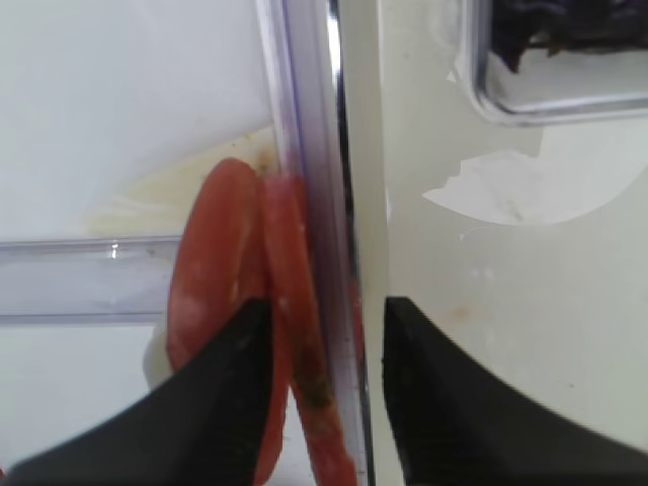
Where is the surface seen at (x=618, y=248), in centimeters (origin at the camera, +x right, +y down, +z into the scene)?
(9.0, 0.9, 15.3)

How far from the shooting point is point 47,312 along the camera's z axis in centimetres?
19.1

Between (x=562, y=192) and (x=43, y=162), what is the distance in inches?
6.44

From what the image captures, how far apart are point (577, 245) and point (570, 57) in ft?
0.188

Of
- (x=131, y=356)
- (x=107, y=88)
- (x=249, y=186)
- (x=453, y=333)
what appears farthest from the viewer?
(x=131, y=356)

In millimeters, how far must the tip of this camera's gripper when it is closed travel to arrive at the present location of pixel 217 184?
46

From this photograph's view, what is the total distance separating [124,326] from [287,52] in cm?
12.1

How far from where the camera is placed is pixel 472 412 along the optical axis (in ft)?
0.228

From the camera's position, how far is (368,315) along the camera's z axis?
6.88 inches

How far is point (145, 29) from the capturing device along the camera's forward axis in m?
0.142

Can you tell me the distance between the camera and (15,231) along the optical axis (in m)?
0.177

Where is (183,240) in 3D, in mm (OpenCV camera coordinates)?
(-33, 5, 116)

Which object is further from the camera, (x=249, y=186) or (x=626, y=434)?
(x=626, y=434)

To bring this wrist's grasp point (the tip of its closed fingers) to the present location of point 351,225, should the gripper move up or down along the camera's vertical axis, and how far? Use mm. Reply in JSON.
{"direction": "up", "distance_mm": 26}

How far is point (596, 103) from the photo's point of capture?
0.136m

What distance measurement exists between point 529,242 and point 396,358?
0.075m

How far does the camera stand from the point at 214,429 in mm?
68

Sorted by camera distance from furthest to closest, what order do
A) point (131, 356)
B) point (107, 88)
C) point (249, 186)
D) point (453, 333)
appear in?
1. point (131, 356)
2. point (453, 333)
3. point (107, 88)
4. point (249, 186)

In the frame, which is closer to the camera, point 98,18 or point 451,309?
point 98,18

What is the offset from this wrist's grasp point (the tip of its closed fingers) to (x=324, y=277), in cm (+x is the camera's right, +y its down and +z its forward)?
(-0.1, -0.8, 4.9)

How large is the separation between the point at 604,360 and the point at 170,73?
170mm

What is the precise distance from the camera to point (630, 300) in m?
0.160

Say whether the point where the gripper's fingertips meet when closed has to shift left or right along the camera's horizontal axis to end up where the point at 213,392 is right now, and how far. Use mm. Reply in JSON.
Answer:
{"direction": "left", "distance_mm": 18}

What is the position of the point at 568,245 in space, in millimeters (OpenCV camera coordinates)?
(75, 8, 155)

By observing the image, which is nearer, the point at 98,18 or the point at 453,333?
the point at 98,18

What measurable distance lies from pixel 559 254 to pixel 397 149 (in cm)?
6.1

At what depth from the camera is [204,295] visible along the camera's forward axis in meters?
0.111
